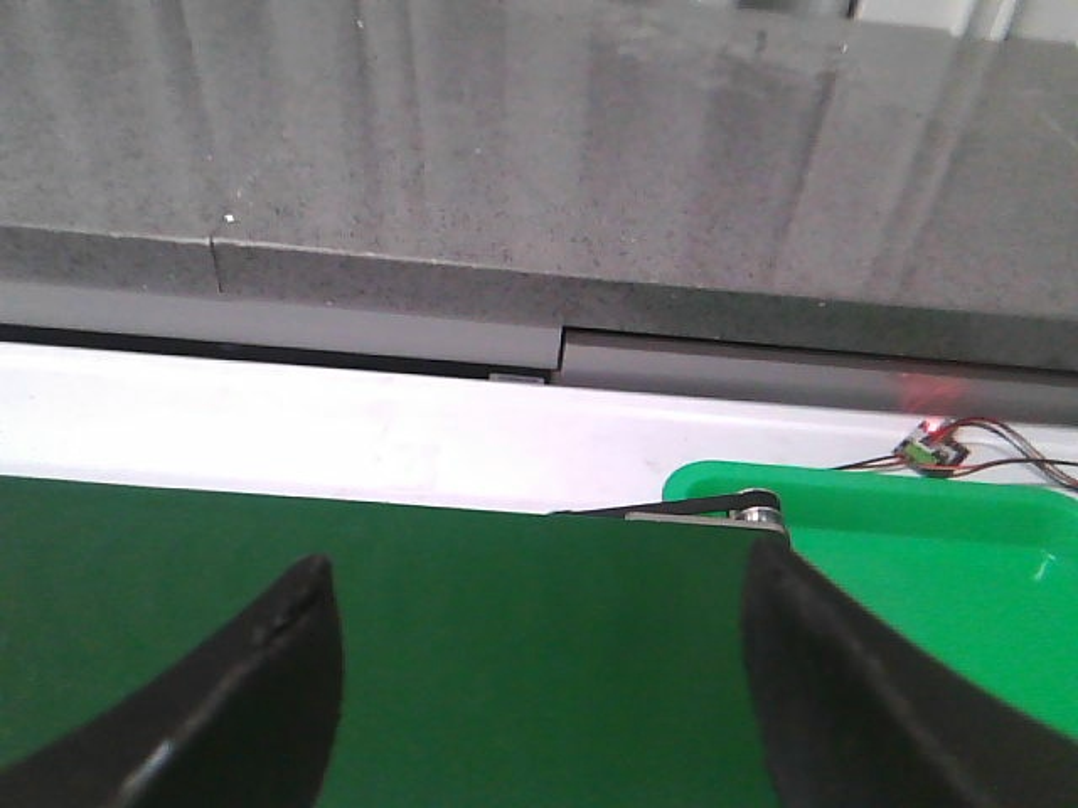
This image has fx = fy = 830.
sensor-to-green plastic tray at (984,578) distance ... 47.7cm
